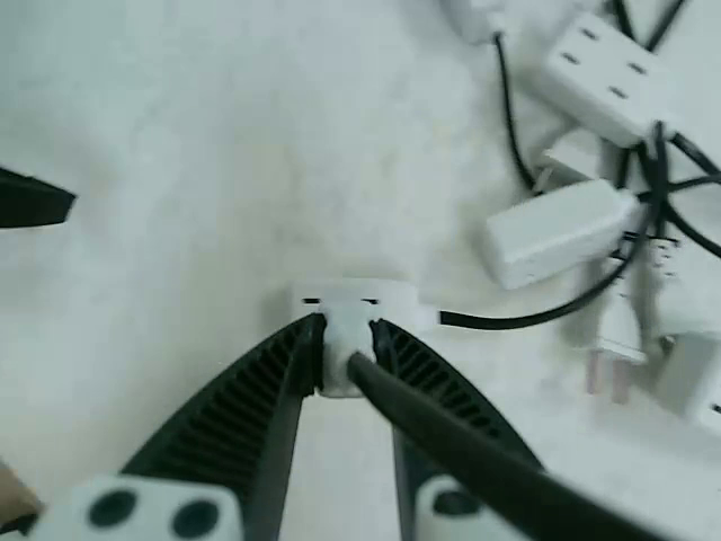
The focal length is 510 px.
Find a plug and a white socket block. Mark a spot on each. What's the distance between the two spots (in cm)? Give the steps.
Plug: at (477, 19), depth ≈ 23.9 cm
White socket block: at (599, 76), depth ≈ 19.3 cm
Difference in the image plane ≈ 5.8 cm
Depth difference = 23.9 - 19.3 = 4.6 cm
Total distance = sqrt(difference in the image plane^2 + depth difference^2) = sqrt(5.8^2 + 4.6^2) = 7.4 cm
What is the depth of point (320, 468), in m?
0.197
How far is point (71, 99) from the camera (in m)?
0.253
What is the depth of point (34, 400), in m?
0.212
